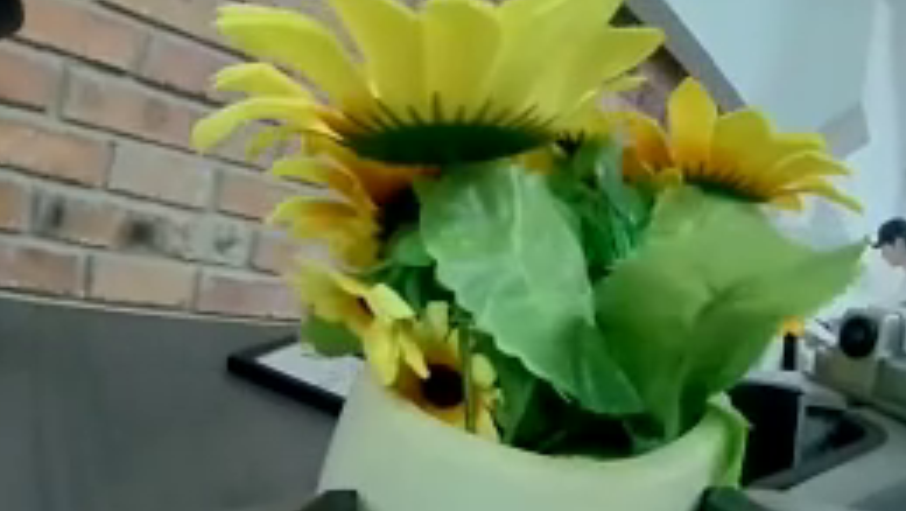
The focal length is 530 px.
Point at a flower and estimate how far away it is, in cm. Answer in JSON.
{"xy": [459, 82], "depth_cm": 8.0}
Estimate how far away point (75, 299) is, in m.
0.438
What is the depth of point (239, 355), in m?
0.456
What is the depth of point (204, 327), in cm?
51.8
